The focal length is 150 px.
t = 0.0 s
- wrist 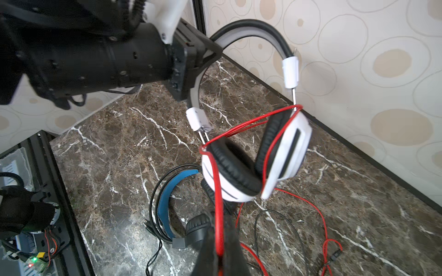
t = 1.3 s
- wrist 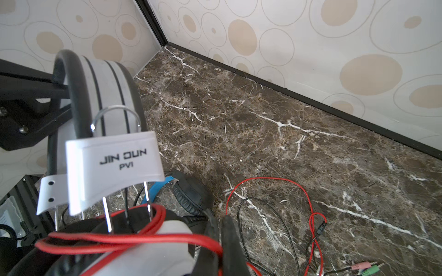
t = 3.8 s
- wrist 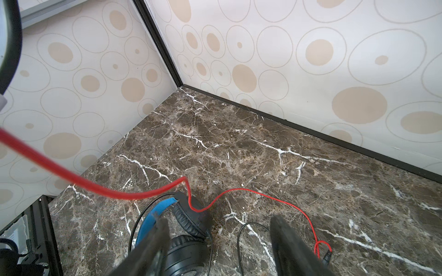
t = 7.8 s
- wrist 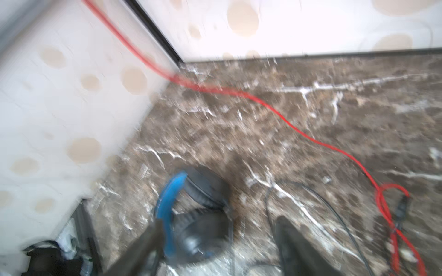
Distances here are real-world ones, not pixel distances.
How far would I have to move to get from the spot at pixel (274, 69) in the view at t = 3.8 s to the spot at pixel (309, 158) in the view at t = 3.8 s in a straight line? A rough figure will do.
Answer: approx 262 mm
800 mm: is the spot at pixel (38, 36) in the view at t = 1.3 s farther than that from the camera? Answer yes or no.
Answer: no
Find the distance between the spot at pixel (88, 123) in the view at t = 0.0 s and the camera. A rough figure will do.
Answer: 557 mm or so.
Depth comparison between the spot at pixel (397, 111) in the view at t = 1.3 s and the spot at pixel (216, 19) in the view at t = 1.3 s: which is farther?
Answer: Farther: the spot at pixel (216, 19) in the view at t = 1.3 s
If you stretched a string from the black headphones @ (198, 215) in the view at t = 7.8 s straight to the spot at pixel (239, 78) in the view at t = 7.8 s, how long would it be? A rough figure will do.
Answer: Best guess: 389 mm.
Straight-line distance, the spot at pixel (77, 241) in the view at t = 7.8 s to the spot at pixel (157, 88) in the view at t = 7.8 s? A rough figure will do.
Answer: About 638 mm, straight-line.
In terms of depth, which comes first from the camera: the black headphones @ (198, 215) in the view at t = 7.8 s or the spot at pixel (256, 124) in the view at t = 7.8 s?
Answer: The black headphones @ (198, 215) in the view at t = 7.8 s is the nearer one.
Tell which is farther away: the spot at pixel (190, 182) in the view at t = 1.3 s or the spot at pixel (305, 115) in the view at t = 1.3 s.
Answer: It's the spot at pixel (305, 115) in the view at t = 1.3 s.
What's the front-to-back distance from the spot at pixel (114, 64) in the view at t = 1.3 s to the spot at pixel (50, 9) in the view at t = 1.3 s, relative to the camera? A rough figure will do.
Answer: Around 338 mm, I think.
